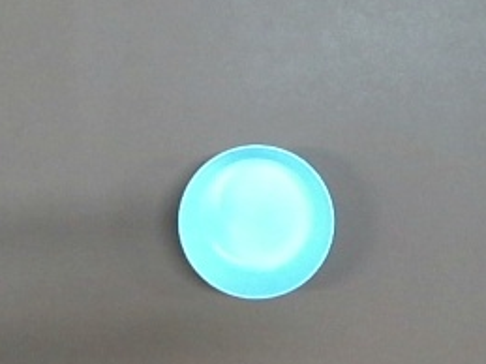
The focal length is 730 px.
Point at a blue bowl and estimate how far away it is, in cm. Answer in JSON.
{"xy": [258, 209], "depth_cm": 59.8}
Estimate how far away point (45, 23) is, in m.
0.573
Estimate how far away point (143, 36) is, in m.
0.574
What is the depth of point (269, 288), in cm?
57.8
